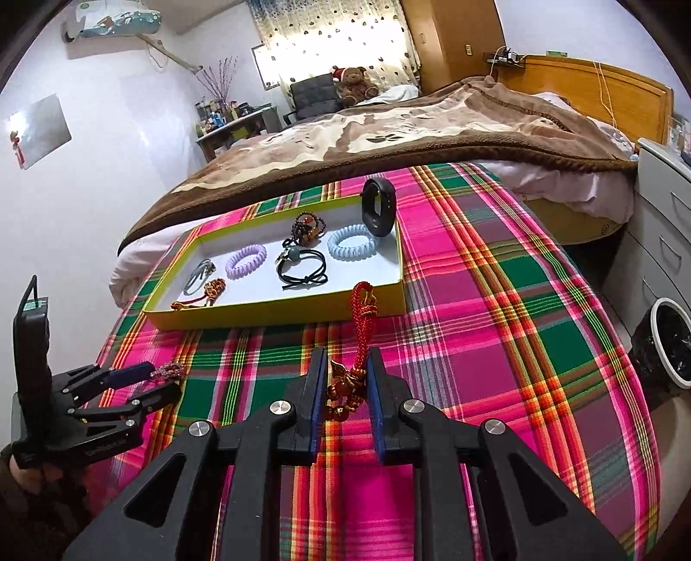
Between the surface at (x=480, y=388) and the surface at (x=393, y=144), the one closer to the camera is the surface at (x=480, y=388).
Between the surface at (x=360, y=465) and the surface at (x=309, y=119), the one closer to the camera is the surface at (x=360, y=465).
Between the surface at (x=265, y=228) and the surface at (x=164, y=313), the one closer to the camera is the surface at (x=164, y=313).
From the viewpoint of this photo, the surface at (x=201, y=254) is 14 inches away.
